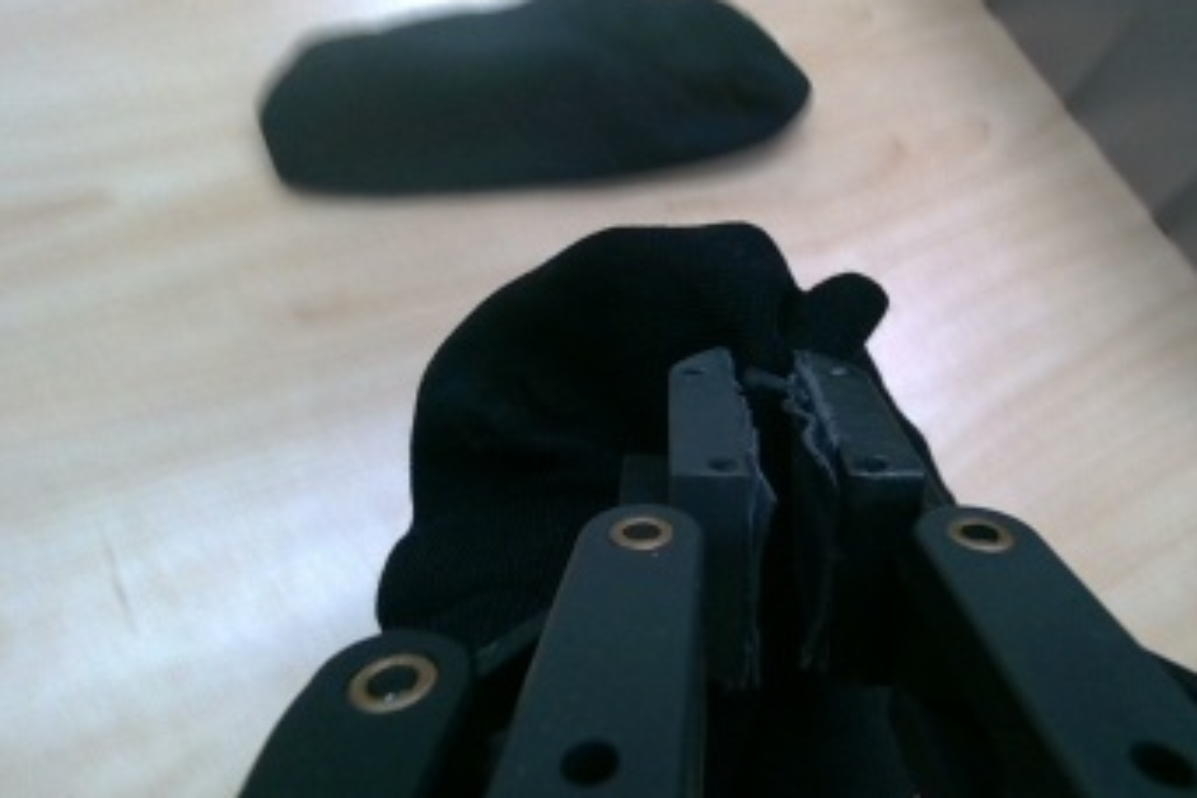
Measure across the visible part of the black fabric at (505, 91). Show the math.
True size ≈ 17.7 cm
Endpoints: (260, 122), (785, 56)
Size in the image = √((785 − 260)² + (122 − 56)²) = 529 px
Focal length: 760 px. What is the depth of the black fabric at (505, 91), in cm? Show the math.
Distance from the camera = focal length × true size ÷ size in the image = 760 × 17.7 ÷ 529 = 25.4 cm
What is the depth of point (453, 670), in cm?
5.9
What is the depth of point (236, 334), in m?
0.20
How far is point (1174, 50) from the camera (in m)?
0.27
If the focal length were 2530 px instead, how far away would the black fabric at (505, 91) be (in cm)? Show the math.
Distance from the camera = focal length × true size ÷ size in the image = 2530 × 17.7 ÷ 529 = 84.7 cm
